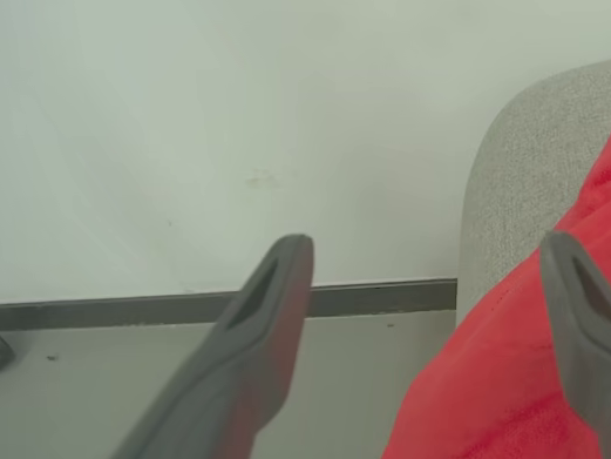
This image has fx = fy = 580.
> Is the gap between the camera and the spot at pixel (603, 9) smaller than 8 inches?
no
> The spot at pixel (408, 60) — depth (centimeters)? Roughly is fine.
49
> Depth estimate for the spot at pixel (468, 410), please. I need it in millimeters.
199
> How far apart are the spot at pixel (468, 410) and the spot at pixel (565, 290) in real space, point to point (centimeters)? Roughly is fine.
12
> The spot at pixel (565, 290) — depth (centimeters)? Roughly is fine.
9
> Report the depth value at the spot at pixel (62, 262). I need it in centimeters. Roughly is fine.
79
